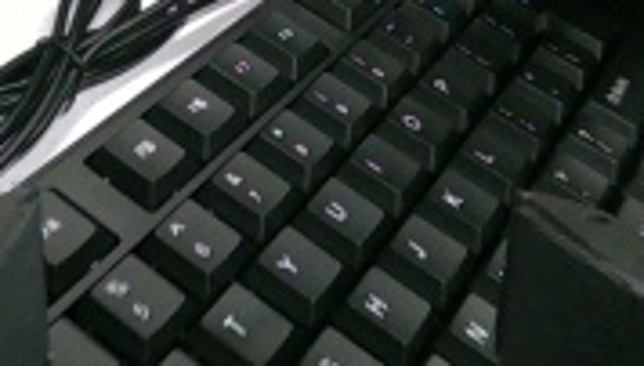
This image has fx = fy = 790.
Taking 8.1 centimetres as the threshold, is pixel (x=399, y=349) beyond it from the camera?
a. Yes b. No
a
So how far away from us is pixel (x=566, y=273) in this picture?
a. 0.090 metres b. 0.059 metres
a
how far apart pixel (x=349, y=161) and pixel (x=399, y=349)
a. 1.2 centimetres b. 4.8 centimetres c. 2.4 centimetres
b
